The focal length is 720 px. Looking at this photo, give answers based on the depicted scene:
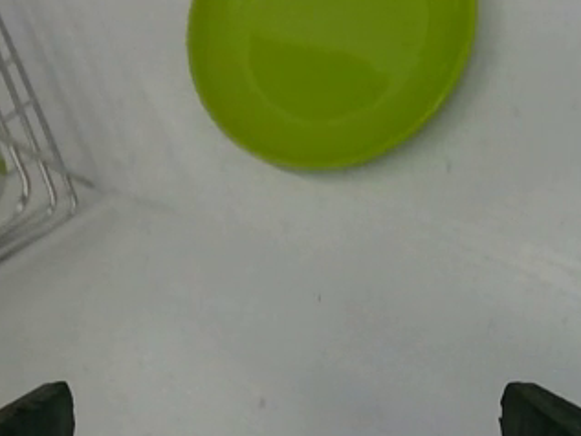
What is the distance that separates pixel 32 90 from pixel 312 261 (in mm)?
204

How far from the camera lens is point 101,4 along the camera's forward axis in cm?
43.1

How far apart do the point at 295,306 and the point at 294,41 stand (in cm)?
13.8

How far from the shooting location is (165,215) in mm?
405

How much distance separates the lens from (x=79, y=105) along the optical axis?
1.407 ft

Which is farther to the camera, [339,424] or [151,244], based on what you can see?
[151,244]

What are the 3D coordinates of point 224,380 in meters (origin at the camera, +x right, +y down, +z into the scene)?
(-0.036, 0.088, 0.383)

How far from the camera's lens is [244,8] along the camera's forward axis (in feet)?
1.297

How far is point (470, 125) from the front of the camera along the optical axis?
358 millimetres

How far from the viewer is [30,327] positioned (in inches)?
16.71

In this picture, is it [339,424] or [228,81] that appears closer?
[339,424]

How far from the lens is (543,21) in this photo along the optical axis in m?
0.352

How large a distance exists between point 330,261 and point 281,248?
2.8 cm

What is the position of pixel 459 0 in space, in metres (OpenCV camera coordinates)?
(0.080, -0.103, 0.353)

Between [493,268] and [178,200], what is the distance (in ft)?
0.568

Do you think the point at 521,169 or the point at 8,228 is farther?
the point at 8,228

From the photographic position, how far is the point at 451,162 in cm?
35.9

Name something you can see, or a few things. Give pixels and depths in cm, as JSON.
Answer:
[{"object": "lime green plate", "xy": [334, 19], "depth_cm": 37.9}]
